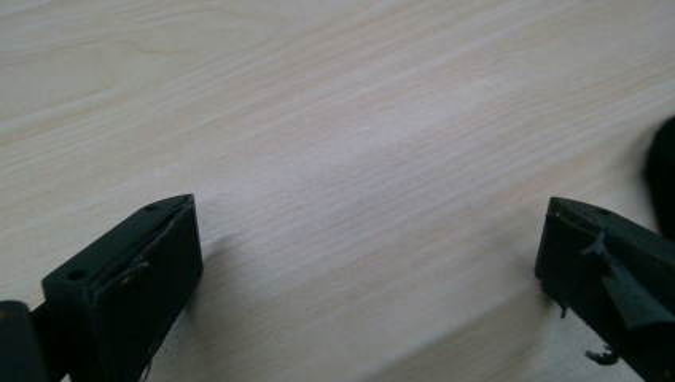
The real-world distance between point x=18, y=126 and point x=182, y=239 is approximately 9 cm.
The direct distance between point x=371, y=18 and point x=147, y=245 works out to 12 cm.
In camera coordinates, point x=18, y=126 has a depth of 12 cm.
Comparing point x=147, y=245 with point x=51, y=228, the object at greater depth is point x=51, y=228.
